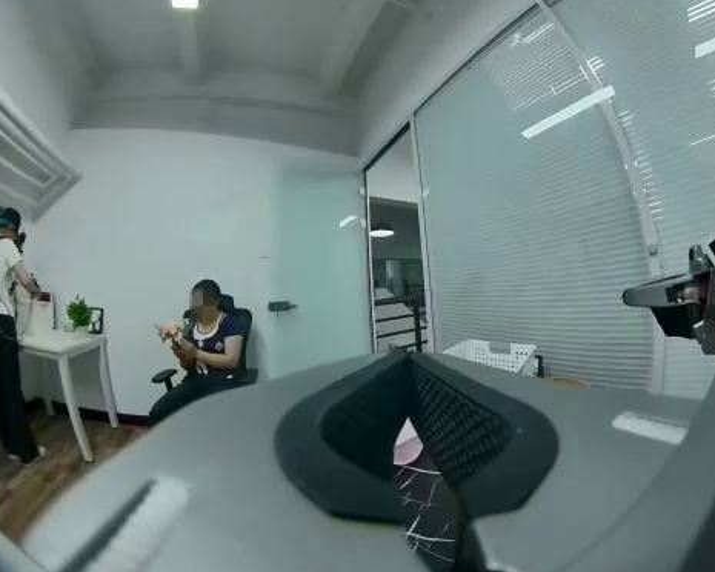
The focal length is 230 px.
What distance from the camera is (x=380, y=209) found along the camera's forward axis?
10.507ft

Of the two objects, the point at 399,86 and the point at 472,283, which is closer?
the point at 472,283

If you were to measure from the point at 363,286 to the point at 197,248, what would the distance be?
1.536 metres

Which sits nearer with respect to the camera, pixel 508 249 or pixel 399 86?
pixel 508 249

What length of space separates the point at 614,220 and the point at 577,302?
12.73 inches

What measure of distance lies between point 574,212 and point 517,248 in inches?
11.23

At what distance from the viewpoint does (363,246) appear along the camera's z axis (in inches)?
91.30

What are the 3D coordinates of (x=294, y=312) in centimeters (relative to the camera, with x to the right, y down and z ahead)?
(-56.2, 24.5, 212.3)

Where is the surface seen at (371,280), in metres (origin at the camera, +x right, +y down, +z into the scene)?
(0.136, -0.052, 2.350)

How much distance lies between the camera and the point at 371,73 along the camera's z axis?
2047 millimetres

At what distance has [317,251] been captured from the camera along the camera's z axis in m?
2.176

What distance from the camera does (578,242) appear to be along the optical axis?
23.11 inches

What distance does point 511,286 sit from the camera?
0.887 meters

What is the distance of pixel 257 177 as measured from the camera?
78.15 inches

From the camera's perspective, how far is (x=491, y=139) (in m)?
0.858

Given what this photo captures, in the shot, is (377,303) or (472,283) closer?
(472,283)

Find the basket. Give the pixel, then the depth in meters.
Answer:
[492,352], 0.753 meters

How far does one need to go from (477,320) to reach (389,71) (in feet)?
7.880
